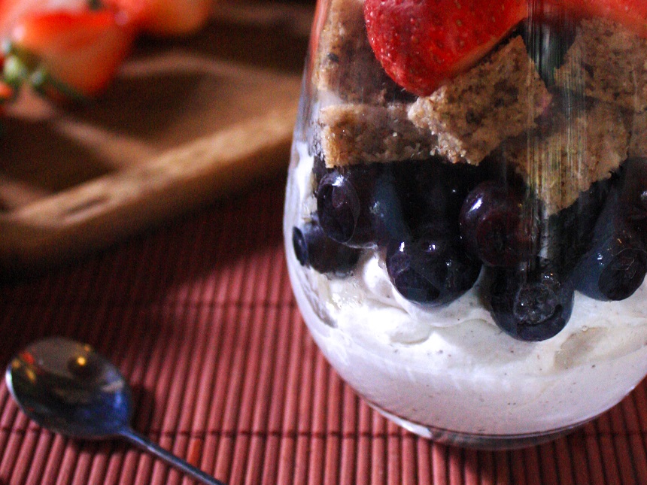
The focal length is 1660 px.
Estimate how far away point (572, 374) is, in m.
0.328
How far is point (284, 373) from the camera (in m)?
0.383
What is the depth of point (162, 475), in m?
0.353
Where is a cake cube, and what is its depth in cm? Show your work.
Pixel: (483, 104)
Edge pixels: (432, 139), (536, 68)
Size in pixels = sqrt((536 - 432)^2 + (139 - 68)^2) = 126 px
Actual size: about 2.3 cm
Depth = focal length * actual size / size in pixels = 1660 * 2.3 / 126 = 30.3 cm
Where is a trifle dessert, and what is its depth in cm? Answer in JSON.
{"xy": [498, 140], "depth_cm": 30.7}
